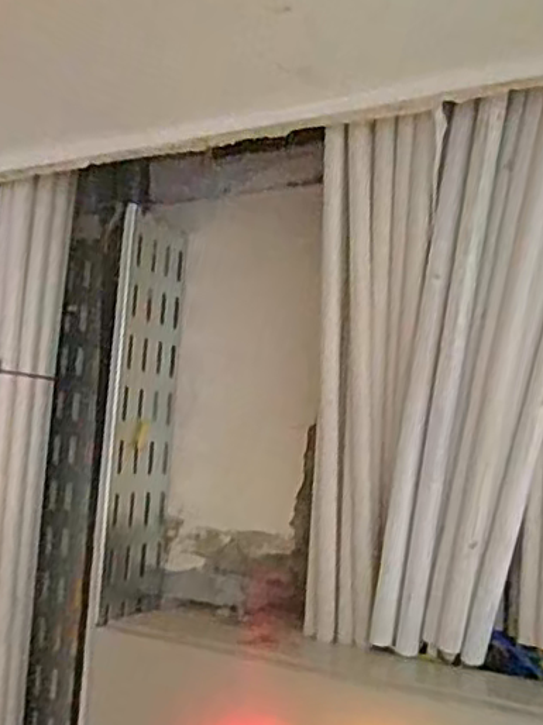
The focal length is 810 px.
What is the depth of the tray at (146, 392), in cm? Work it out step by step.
Edge pixels: (157, 219), (129, 615)
Physical span ≈ 40.6 cm
Span in the image = sqrt((157 - 129)^2 + (615 - 219)^2) = 397 px
Depth = focal length * physical span / span in the image = 810 * 40.6 / 397 = 82.8 cm
